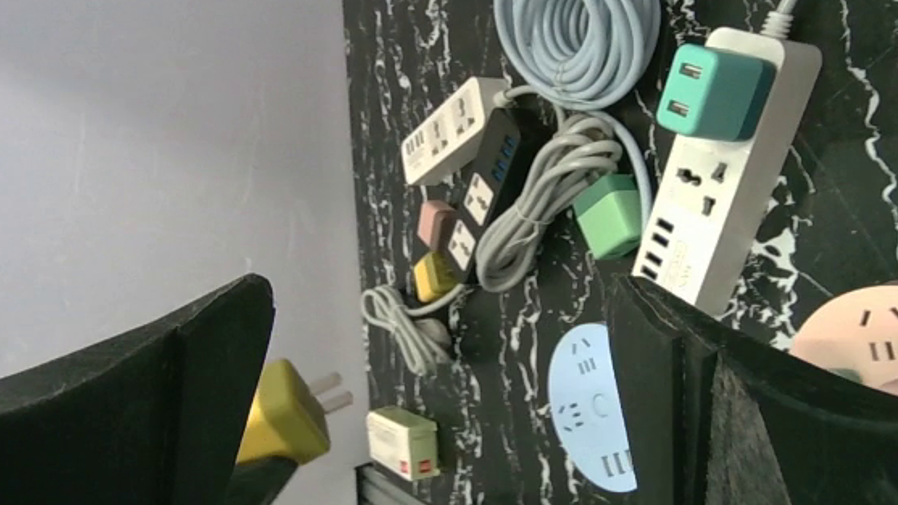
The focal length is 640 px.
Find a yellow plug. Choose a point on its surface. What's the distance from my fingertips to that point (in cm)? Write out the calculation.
Where the fingertips would meet: at (438, 285), depth ≈ 14.9 cm
Yellow plug: at (287, 426), depth ≈ 24.2 cm
Ahead = object depth - fingertip depth = 24.2 - 14.9 = 9.3 cm
Right of the fingertips ≈ -6.3 cm
Down from the fingertips ≈ 6.4 cm
Distance = √(ahead² + right² + down²) = √(9.3² + (-6.3)² + 6.4²) = 12.9 cm
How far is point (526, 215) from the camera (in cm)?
47.2
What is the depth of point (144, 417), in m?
0.088
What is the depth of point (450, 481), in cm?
65.0
